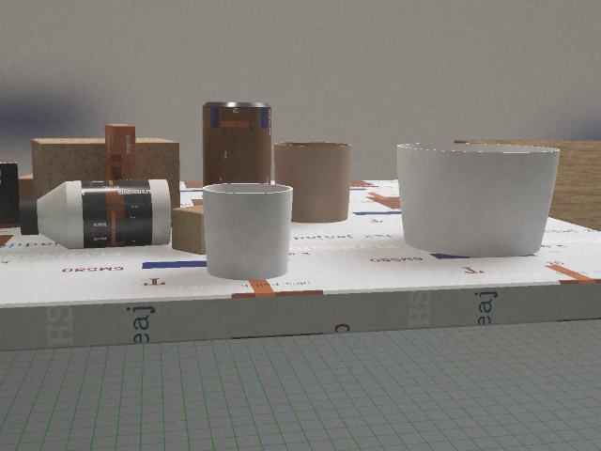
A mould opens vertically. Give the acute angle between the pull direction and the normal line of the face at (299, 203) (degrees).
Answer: 87
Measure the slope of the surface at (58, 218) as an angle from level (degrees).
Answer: 87
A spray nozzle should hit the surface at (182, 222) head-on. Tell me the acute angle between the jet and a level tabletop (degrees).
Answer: 0
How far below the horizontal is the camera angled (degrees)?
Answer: 10
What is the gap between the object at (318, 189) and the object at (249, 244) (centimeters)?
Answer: 18.5
